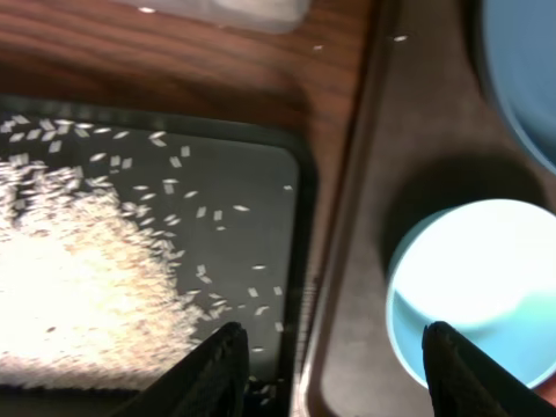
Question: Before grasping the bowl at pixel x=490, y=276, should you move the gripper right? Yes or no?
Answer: yes

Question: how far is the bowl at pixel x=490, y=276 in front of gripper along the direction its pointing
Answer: 140mm

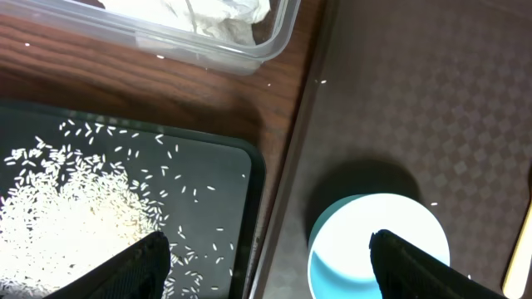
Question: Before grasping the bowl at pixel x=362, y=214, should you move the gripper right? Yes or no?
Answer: yes

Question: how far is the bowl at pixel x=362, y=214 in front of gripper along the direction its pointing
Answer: 136mm

